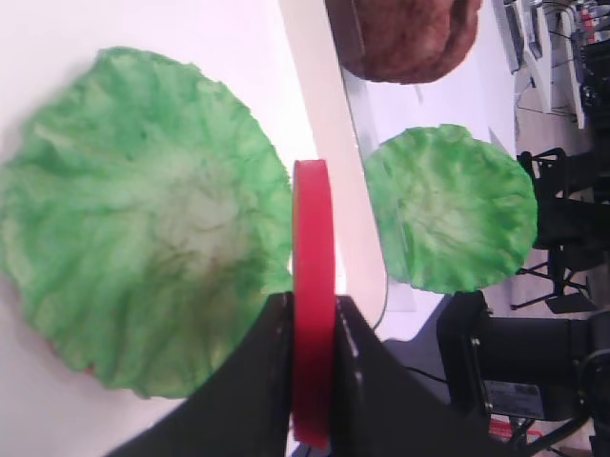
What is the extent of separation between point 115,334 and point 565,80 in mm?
2423

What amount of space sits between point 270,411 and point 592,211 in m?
3.016

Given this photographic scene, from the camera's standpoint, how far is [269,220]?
20.2 centimetres

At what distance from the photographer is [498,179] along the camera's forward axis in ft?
0.958

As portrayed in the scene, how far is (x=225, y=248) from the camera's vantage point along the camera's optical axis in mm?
180

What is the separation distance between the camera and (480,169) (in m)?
0.297

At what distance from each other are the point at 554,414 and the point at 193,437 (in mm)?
463

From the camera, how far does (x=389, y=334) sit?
336 millimetres

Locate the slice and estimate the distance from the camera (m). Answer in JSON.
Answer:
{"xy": [313, 287], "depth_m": 0.104}

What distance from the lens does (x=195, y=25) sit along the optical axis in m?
0.210

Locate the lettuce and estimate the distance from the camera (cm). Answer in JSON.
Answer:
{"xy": [144, 237], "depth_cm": 15.3}

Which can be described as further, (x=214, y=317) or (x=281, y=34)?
(x=281, y=34)

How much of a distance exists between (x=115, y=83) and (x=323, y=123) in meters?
0.144

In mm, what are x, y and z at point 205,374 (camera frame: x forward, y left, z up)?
(166, 35, -59)

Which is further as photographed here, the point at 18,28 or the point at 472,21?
the point at 472,21

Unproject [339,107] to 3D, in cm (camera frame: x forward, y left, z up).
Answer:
(26.9, -1.9, 5.8)

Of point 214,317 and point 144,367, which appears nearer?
point 144,367

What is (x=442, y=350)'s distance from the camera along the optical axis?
457 millimetres

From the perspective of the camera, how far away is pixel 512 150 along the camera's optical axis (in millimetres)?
1020
